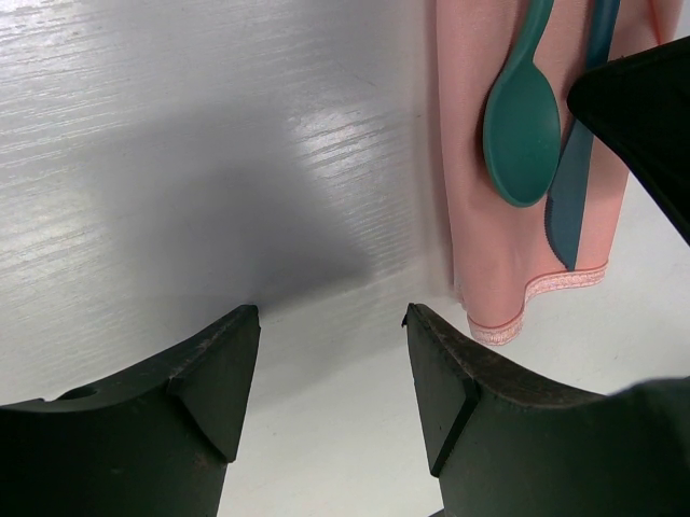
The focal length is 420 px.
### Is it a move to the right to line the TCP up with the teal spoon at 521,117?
yes

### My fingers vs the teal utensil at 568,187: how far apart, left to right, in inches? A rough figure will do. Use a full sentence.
To line the gripper up with the teal utensil at 568,187, it needs to move 4 inches to the right.

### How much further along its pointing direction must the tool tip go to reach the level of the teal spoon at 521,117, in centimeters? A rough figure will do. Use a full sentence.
The approach-axis offset between the TCP and the teal spoon at 521,117 is 4 centimeters.

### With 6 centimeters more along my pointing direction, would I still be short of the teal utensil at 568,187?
no

